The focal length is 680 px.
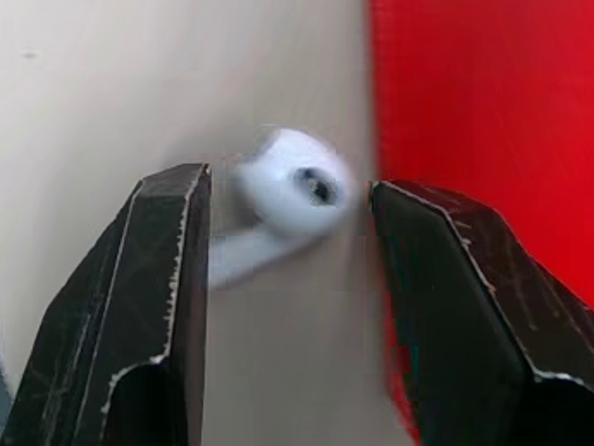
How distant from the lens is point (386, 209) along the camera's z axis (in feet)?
0.295

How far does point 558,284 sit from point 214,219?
2.00 inches

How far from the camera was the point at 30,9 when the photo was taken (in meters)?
0.089

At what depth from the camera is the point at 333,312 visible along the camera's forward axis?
0.112m

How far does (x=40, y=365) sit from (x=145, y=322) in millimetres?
10

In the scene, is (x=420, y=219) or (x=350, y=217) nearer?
(x=420, y=219)

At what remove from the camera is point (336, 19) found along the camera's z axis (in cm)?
9.7

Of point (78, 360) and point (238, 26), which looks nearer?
point (78, 360)

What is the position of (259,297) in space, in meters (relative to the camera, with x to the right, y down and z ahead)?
(-0.006, 0.012, 0.109)

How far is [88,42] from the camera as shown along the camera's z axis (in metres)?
0.092

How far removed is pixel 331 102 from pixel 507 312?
0.044m

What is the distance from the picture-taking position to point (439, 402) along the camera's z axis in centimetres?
7.6

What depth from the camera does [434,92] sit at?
0.330 ft

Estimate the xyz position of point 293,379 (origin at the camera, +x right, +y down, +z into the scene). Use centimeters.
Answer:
(-0.1, 2.5, 11.4)

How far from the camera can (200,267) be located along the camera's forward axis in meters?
0.075

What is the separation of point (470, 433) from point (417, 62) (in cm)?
5.3

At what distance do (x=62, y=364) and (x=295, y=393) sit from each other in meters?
0.059

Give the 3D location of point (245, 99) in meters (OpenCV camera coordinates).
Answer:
(-0.008, -0.018, 0.099)

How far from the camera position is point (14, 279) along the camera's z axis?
0.099 meters

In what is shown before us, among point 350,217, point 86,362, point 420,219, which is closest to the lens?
point 86,362

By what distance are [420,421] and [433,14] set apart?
0.056 meters

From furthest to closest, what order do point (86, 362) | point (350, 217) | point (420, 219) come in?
1. point (350, 217)
2. point (420, 219)
3. point (86, 362)

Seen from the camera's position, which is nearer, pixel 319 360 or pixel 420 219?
pixel 420 219
